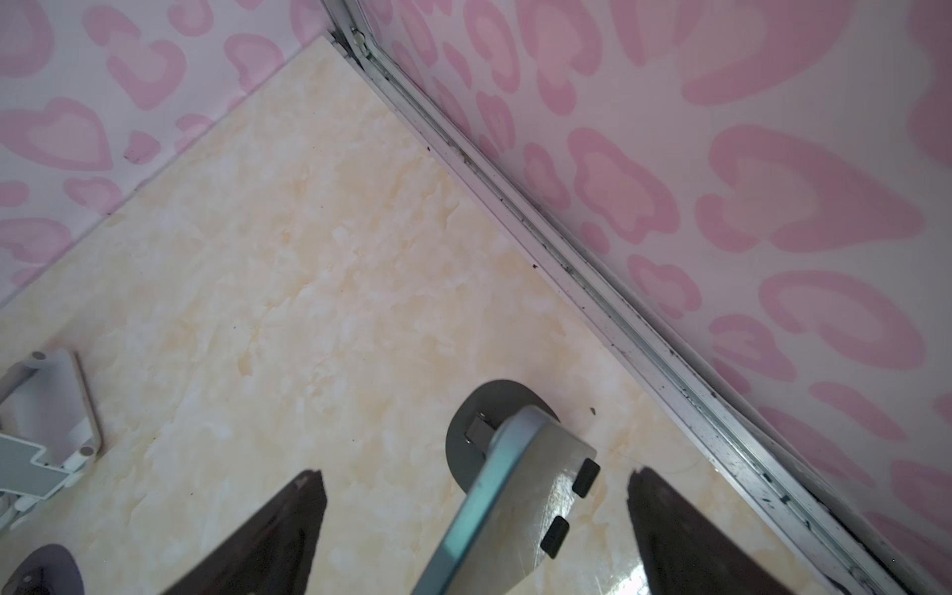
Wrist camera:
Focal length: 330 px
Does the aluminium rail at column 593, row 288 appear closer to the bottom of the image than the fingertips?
No.

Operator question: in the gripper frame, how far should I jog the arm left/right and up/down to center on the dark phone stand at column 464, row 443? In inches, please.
The gripper should go 0.2 in left and 4.4 in down.

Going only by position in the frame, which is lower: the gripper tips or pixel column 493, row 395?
The gripper tips are lower in the frame.

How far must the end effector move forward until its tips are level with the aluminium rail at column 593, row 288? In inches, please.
Around 8.4 in forward.

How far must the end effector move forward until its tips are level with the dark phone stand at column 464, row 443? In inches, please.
Around 4.4 in forward.

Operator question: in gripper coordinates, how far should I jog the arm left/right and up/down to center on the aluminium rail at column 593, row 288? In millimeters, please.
The in-plane displacement from the gripper axis to the aluminium rail at column 593, row 288 amounts to 113 mm right and 41 mm down.

